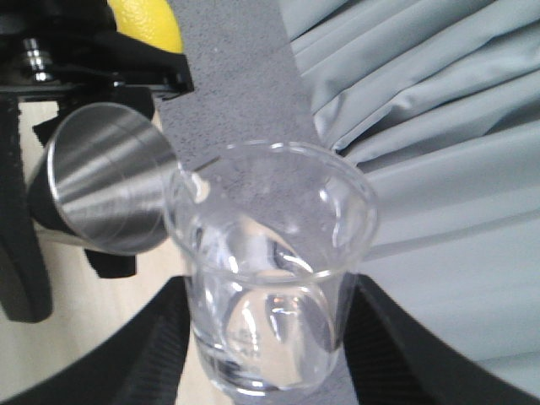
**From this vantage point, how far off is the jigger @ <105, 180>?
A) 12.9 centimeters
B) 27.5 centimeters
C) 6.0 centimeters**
A) 12.9 centimeters

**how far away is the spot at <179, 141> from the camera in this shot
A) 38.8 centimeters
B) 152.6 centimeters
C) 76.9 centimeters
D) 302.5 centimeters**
A) 38.8 centimeters

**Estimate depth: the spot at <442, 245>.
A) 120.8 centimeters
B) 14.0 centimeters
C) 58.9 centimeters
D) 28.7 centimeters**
C) 58.9 centimeters

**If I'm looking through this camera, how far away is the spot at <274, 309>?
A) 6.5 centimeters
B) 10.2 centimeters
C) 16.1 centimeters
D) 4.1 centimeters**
B) 10.2 centimeters

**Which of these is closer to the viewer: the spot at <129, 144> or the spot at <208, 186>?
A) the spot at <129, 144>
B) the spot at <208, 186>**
B) the spot at <208, 186>

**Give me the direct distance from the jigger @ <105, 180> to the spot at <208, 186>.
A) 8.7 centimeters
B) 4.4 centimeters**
B) 4.4 centimeters

